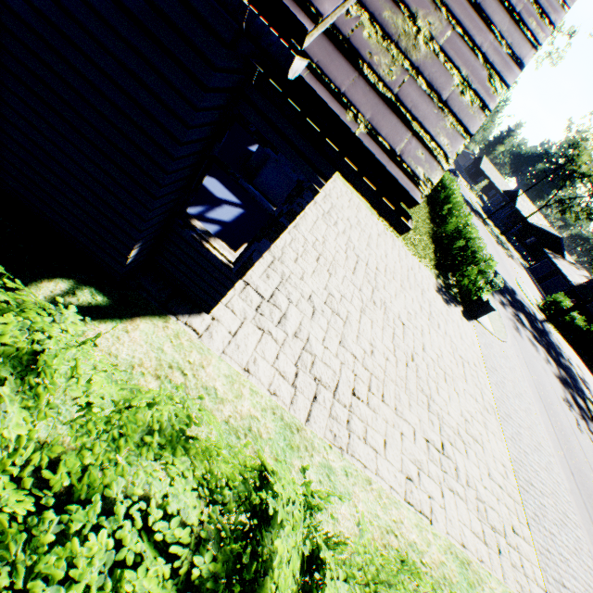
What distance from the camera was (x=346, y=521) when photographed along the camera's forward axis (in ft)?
13.5

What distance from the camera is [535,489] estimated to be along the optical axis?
812 centimetres

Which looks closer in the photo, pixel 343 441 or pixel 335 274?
pixel 343 441

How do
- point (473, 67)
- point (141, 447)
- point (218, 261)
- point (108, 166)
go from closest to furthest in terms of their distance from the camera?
point (141, 447)
point (473, 67)
point (108, 166)
point (218, 261)

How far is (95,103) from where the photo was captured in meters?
2.60

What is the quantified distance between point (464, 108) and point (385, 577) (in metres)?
3.67

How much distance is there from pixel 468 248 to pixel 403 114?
14921mm

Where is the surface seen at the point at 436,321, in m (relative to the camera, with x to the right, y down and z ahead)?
(4.94, 0.86, 10.43)

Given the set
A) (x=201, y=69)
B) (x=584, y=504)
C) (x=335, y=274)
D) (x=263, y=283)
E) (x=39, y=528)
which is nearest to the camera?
(x=39, y=528)

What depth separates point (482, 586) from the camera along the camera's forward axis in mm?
5035

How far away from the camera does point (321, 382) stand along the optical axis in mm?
5238

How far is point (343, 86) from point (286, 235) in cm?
508

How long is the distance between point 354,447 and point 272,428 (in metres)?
1.63

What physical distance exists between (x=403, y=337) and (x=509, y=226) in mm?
66097

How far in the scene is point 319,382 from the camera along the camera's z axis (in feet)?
17.1

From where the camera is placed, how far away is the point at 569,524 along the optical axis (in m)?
8.23

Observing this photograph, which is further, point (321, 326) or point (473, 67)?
point (321, 326)

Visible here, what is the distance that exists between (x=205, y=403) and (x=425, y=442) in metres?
4.89

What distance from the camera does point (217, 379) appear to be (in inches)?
159

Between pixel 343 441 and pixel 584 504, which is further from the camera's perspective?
pixel 584 504

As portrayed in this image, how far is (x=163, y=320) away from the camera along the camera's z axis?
13.1 feet

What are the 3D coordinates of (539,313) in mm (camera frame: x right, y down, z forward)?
(23469, 1654, 28609)

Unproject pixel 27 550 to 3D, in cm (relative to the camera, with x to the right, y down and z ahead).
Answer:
(-107, 101, 118)
